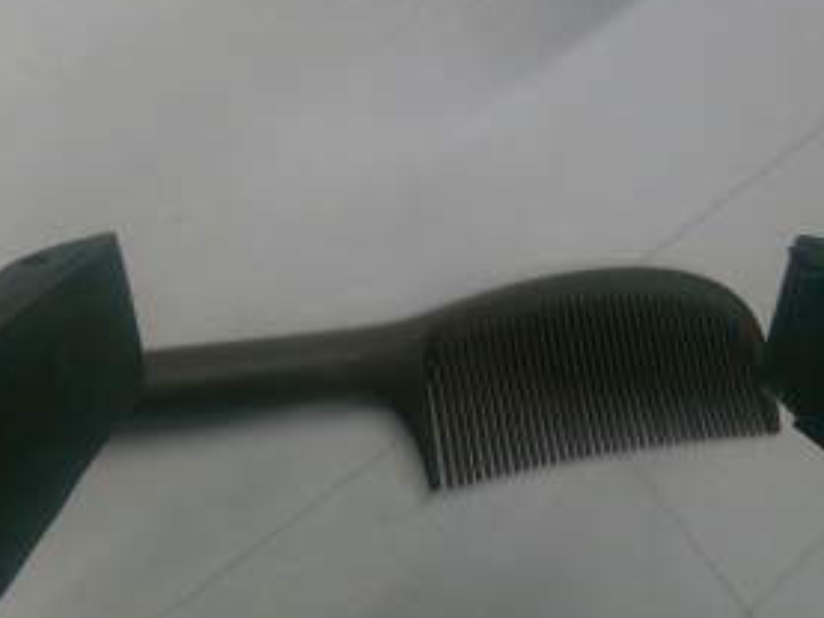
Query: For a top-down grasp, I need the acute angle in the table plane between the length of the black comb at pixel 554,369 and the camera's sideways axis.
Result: 9 degrees
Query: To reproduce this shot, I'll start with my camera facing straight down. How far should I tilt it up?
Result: 16 degrees
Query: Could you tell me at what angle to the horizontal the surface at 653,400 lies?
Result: 12 degrees
